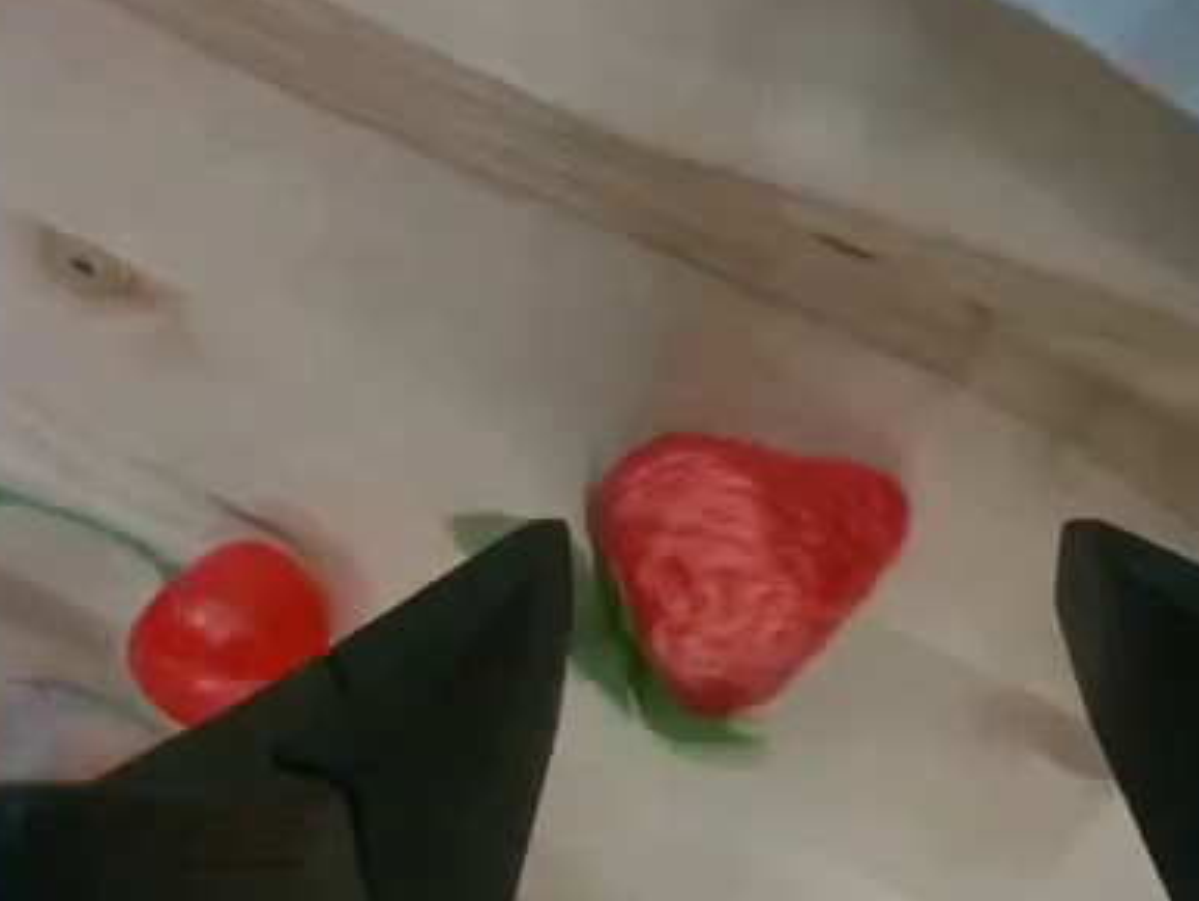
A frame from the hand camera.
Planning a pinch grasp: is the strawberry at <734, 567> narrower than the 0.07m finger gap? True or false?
True.
